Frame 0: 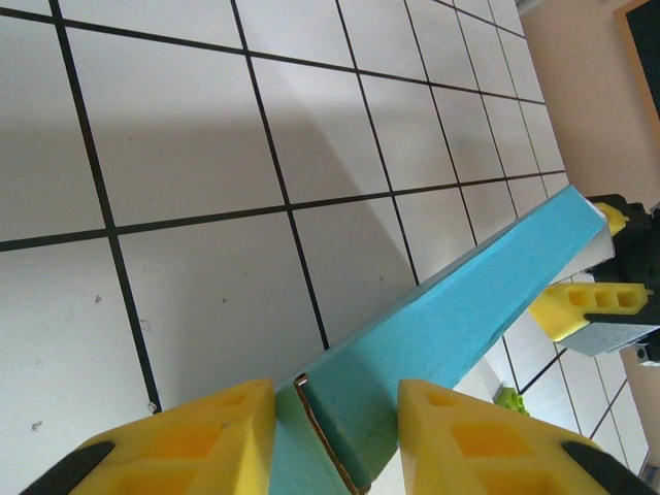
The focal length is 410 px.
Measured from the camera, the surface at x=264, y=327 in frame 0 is 22.0 cm away.
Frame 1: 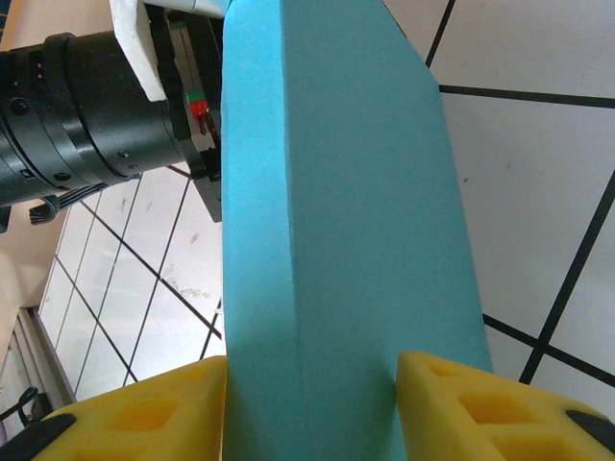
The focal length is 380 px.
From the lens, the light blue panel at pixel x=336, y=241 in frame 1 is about 8.8 cm away.
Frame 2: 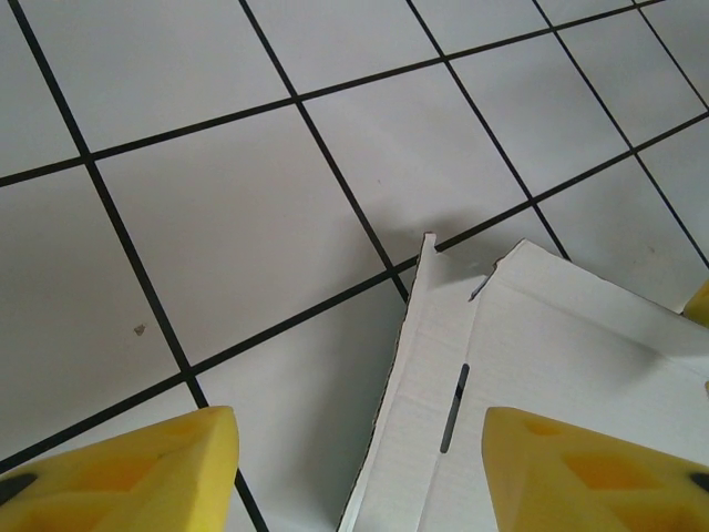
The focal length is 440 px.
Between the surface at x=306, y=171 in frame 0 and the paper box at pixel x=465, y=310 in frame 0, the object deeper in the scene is the surface at x=306, y=171 in frame 0.
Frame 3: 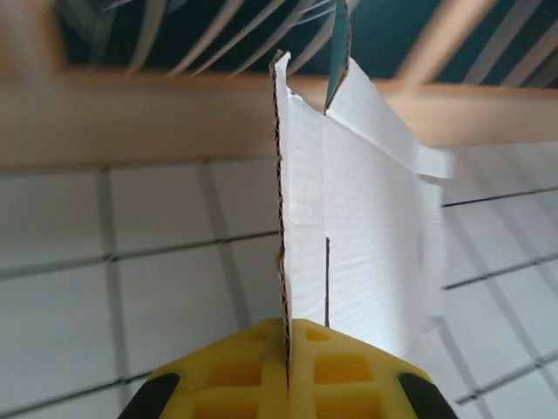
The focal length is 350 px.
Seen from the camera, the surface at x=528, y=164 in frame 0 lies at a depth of 49.3 cm.
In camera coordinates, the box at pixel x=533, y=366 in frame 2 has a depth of 21.6 cm.
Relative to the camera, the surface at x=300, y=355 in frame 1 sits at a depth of 7.1 cm.
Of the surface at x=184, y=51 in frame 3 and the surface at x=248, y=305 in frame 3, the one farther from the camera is the surface at x=248, y=305 in frame 3.
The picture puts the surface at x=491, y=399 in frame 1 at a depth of 7.0 cm.
